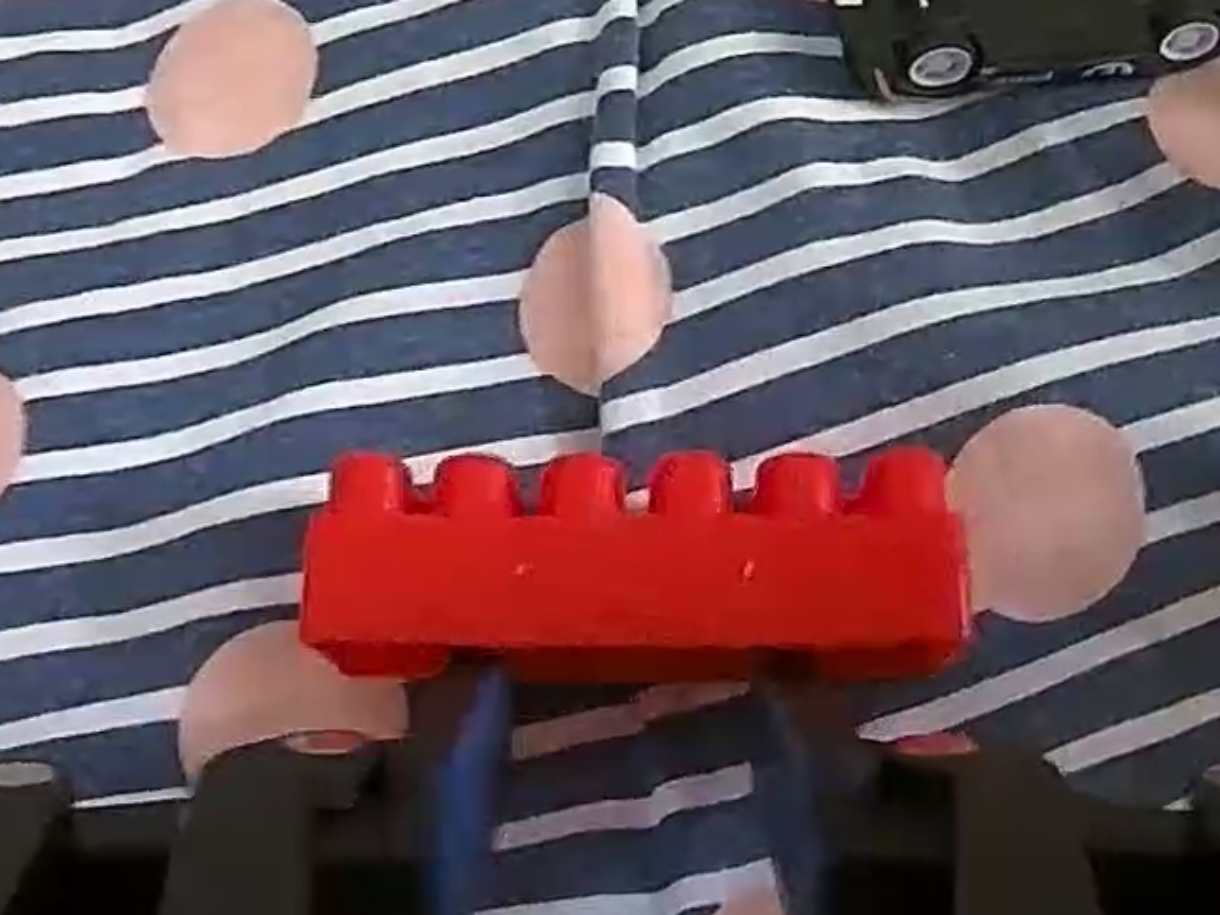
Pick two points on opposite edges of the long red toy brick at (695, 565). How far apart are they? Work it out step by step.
Real size ≈ 6.7 cm
Opposite edges: (302, 571), (962, 562)
Size in the image = √((962 - 302)² + (571 - 562)²) = 660 px
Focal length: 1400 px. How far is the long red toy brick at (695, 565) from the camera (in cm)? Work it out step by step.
Distance = focal length × real size / size in the image = 1400 × 6.7 / 660 = 14.2 cm
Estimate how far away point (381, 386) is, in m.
0.178
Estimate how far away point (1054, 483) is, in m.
0.166
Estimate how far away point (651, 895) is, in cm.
14.8
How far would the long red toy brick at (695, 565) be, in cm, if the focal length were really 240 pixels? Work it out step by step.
Distance = focal length × real size / size in the image = 240 × 6.7 / 660 = 2.4 cm
